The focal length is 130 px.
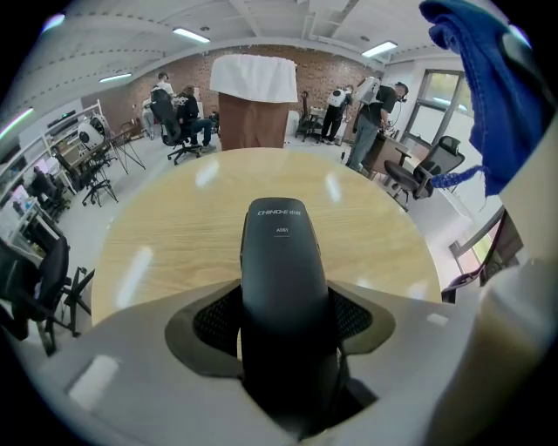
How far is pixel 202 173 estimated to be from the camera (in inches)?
10.24

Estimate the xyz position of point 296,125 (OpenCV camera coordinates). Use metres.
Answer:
(0.360, -2.339, 2.844)

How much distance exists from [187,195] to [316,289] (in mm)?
257

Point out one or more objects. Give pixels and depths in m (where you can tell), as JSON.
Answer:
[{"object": "cloth", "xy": [489, 96]}, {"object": "black phone handset", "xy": [283, 279], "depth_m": 0.094}, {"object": "round wooden table", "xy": [166, 226], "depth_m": 0.168}]

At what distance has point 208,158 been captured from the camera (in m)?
0.31

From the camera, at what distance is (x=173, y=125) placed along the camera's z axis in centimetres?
123.0

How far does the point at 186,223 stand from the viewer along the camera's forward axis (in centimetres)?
17.8

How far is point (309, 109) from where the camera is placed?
9.340ft

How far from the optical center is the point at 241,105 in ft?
1.76

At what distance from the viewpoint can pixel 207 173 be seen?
10.33 inches

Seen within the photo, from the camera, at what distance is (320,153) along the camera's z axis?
241.1 centimetres

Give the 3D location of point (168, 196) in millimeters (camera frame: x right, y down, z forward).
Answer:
(-219, -44, 208)

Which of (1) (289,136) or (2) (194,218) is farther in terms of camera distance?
(1) (289,136)

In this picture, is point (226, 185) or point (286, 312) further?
point (226, 185)

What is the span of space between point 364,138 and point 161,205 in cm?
222.9

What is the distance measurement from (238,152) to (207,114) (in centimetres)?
441.3

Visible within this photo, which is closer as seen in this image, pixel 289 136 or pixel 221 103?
pixel 221 103

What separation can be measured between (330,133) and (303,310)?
378.7cm
